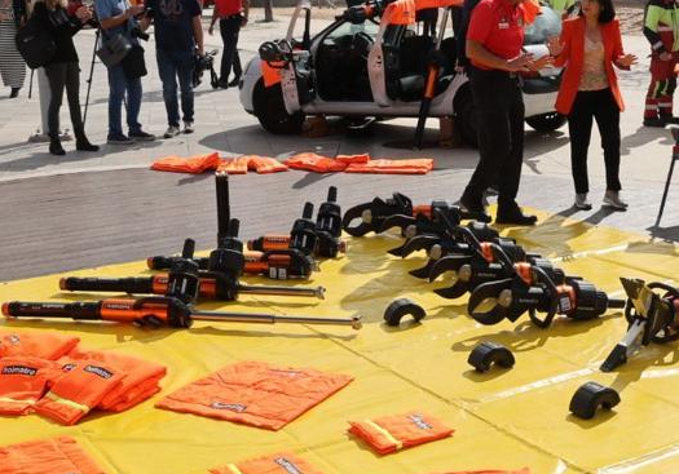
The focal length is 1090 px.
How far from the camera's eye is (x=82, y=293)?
7.03 meters

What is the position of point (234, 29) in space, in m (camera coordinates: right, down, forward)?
(-1.77, -3.57, 18.90)

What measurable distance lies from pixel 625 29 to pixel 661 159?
18.6m

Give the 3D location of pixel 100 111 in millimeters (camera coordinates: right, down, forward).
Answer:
(-3441, -1819, 16157)

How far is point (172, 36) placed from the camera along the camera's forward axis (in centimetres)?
1346

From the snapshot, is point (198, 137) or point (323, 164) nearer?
point (323, 164)

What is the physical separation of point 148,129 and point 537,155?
17.2ft

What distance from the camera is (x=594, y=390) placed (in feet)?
16.0

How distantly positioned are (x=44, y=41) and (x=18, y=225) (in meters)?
3.48

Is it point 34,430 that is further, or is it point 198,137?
point 198,137

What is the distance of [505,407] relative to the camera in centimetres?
506

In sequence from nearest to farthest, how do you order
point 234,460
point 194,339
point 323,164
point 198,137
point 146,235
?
point 234,460, point 194,339, point 146,235, point 323,164, point 198,137

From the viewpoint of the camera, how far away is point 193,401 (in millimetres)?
5236

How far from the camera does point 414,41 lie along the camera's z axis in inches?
483

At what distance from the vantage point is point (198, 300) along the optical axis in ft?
21.8

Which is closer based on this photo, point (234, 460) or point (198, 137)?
point (234, 460)

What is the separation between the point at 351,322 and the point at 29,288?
2.25 meters

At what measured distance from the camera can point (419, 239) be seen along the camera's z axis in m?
7.33

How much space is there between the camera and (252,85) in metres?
13.0

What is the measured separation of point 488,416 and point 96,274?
3.43 meters

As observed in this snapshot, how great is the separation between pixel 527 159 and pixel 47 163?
509 centimetres

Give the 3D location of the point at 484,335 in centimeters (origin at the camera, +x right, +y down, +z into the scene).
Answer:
(81, 55, 603)

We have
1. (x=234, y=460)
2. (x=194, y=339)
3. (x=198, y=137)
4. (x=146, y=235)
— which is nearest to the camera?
(x=234, y=460)
